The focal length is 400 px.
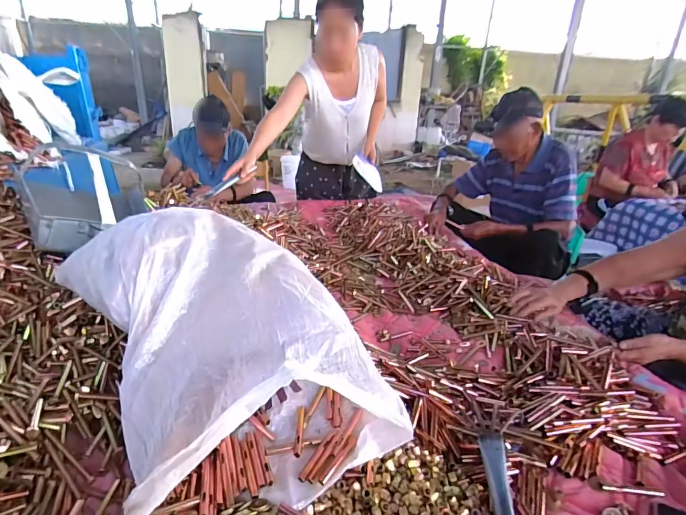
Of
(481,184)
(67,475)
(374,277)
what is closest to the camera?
(67,475)

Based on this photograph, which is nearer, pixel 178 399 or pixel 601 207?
pixel 178 399

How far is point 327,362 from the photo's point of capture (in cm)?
59.0

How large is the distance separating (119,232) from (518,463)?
79.9 centimetres

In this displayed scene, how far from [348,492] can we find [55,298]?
0.75 metres

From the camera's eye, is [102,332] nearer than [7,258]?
Yes

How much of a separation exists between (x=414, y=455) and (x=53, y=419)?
1.826 ft

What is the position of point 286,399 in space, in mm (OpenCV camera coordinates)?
(-92, 228, 628)

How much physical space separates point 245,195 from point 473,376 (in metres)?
1.53

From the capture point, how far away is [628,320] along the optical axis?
1.09 meters

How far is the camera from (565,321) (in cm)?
104.5

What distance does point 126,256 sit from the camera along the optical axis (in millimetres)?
675

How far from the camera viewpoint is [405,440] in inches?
21.31

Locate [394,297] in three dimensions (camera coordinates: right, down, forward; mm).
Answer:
(142, 114, 1121)

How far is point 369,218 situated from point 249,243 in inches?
35.02

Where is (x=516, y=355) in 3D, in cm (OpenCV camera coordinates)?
(37.0, 21.1, 87.3)

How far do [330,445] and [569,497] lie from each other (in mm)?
345

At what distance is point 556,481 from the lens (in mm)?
591

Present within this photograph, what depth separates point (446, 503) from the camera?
0.53 m

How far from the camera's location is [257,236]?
79.3 cm

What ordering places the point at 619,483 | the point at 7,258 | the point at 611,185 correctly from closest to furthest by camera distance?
the point at 619,483
the point at 7,258
the point at 611,185

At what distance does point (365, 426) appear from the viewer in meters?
0.57

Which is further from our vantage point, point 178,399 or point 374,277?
point 374,277
